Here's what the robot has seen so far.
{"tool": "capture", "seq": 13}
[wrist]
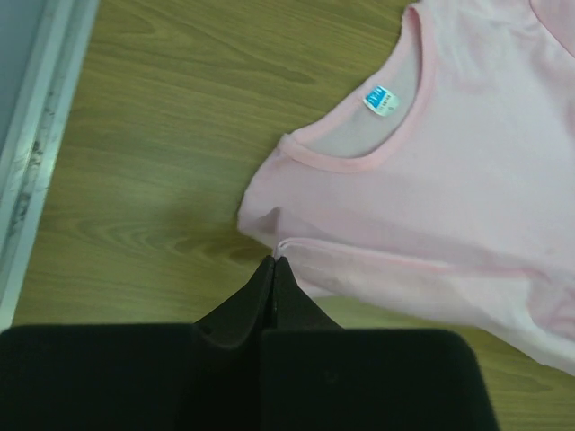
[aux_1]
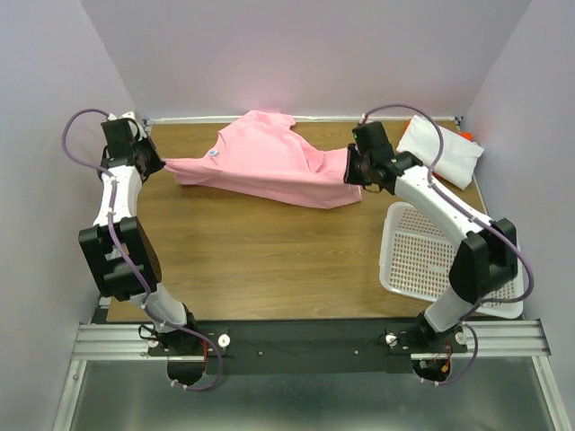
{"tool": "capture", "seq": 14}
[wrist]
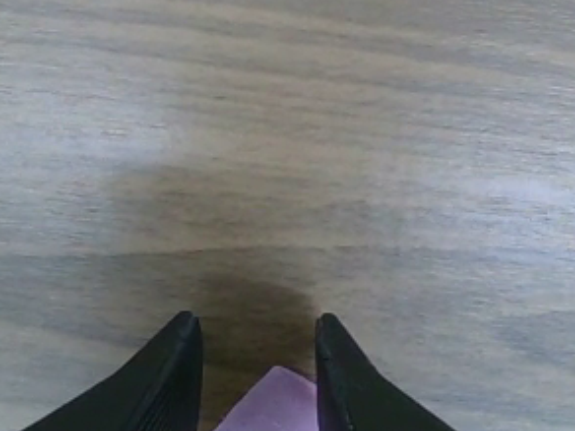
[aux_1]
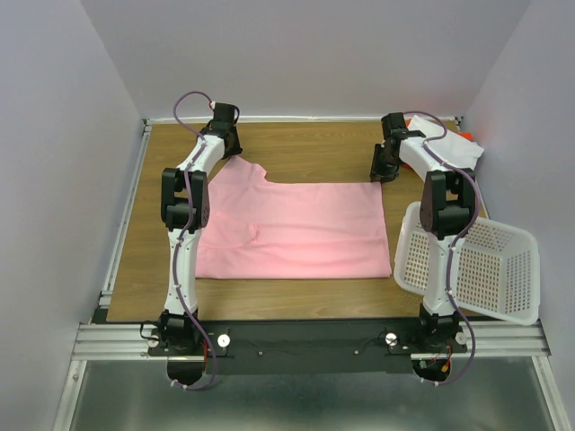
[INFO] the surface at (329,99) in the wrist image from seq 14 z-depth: 149 mm
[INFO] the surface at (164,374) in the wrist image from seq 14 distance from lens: 109 mm
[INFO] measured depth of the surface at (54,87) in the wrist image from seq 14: 145 mm
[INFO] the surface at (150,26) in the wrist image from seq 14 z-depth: 145 mm
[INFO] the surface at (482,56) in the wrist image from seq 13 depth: 355 mm
